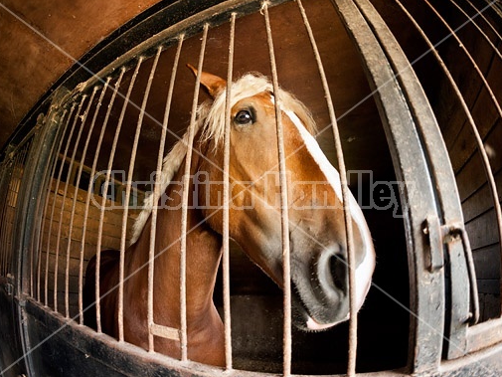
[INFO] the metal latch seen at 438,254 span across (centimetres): 9.4
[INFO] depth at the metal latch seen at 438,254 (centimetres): 64.6
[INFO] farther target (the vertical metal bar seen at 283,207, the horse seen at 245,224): horse
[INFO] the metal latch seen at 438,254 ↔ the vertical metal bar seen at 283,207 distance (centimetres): 31.8
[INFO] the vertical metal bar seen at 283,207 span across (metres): 0.014
